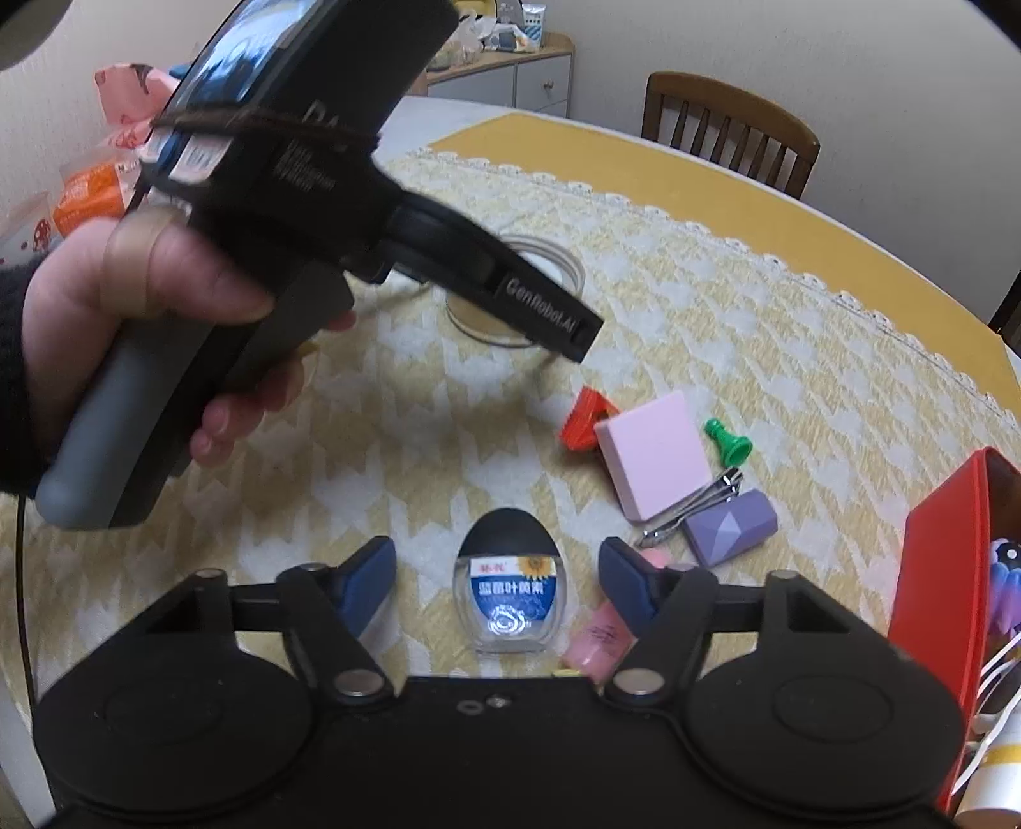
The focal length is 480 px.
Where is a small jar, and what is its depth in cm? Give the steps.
Pixel: (508, 571)
Endpoints: (454, 579), (565, 579)
Apparent size = 565 - 454 = 111 px
Actual size ≈ 3.9 cm
Distance = focal length · actual size / apparent size = 480 · 3.9 / 111 = 16.9 cm
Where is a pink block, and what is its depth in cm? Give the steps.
Pixel: (654, 453)
Endpoints: (635, 408), (673, 503)
Apparent size = √((673 - 635)² + (503 - 408)²) = 102 px
Actual size ≈ 4.1 cm
Distance = focal length · actual size / apparent size = 480 · 4.1 / 102 = 19.3 cm
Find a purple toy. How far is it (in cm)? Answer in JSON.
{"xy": [742, 522], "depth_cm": 16.9}
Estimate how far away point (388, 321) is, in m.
0.253
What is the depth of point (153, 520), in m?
0.175
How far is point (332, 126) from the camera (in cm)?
7.8
